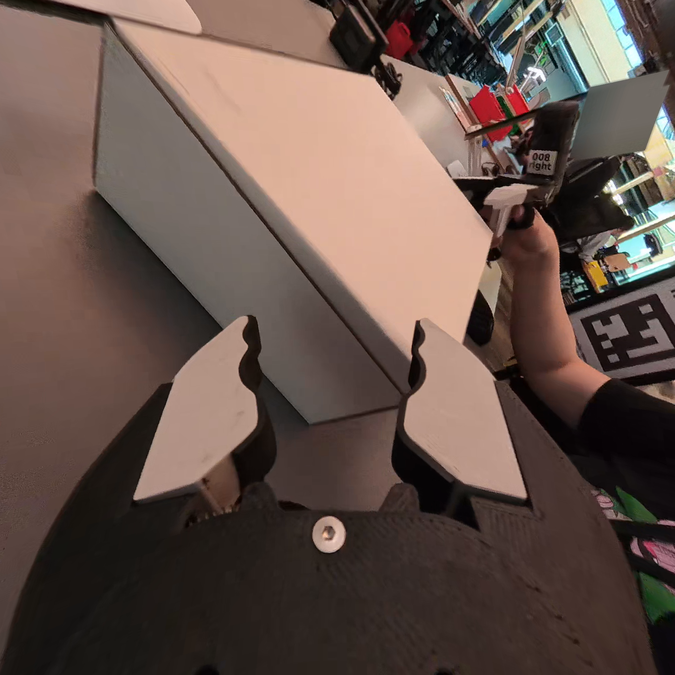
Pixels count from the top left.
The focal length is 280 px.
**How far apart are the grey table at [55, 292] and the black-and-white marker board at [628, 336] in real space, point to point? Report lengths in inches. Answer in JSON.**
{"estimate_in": 40.7}

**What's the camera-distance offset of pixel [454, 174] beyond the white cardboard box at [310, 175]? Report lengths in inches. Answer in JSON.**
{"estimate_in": 30.4}

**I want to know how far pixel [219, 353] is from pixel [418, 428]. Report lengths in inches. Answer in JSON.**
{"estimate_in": 2.8}

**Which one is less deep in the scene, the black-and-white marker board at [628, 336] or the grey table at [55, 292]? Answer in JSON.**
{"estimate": "grey table"}

